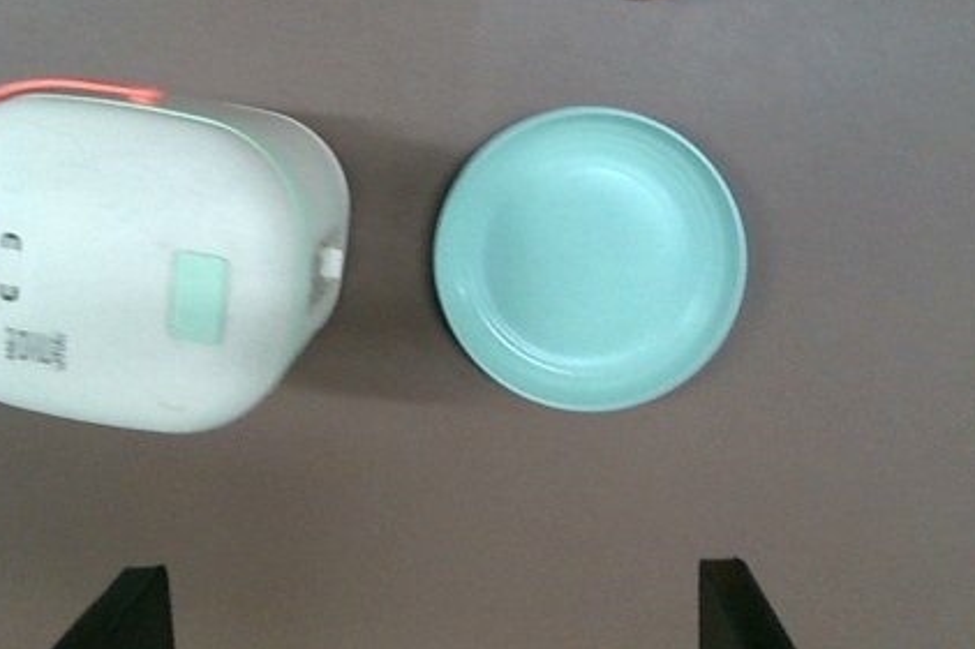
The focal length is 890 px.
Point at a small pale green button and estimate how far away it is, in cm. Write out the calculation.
Pixel: (199, 278)
Edges: (196, 340), (201, 255)
Apparent size = √((201 − 196)² + (340 − 255)²) = 85 px
True size ≈ 4.2 cm
Distance from the camera = focal length × true size / apparent size = 890 × 4.2 / 85 = 44.0 cm
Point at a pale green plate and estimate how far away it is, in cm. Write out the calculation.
Pixel: (590, 250)
Edges: (435, 259), (745, 259)
Apparent size = 745 − 435 = 310 px
True size ≈ 20.0 cm
Distance from the camera = focal length × true size / apparent size = 890 × 20.0 / 310 = 57.4 cm
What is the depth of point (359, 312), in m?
0.62
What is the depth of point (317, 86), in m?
0.59
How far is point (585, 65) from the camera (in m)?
0.58
